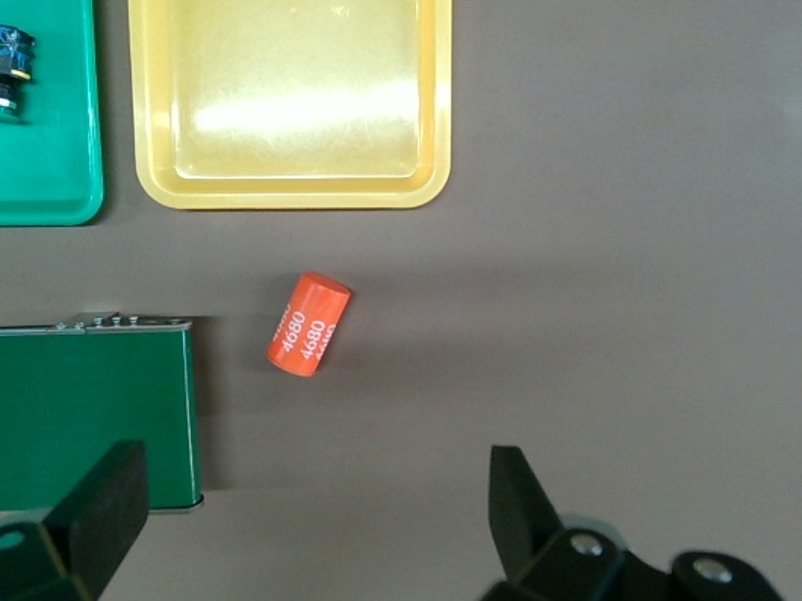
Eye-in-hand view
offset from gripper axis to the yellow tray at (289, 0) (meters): 0.05 to the left and 0.23 up
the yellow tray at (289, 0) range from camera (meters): 0.50
